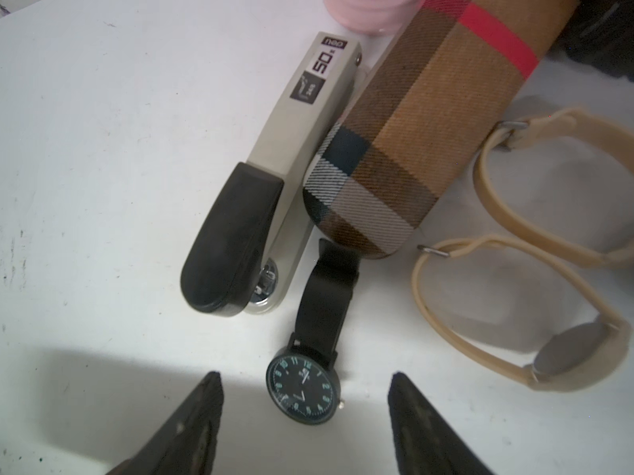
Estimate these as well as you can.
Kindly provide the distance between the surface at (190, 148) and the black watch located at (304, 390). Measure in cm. 17.1
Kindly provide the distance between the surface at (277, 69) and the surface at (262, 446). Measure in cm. 22.6
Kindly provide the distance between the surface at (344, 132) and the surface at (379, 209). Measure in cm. 3.8
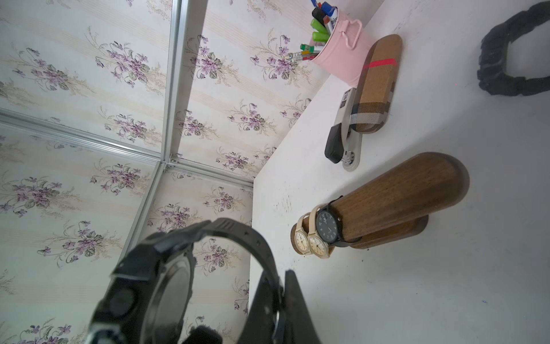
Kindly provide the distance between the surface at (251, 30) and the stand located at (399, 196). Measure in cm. 49.7
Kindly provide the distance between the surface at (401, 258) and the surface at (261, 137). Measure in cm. 58.6
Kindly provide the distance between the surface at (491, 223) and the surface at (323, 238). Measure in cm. 17.1
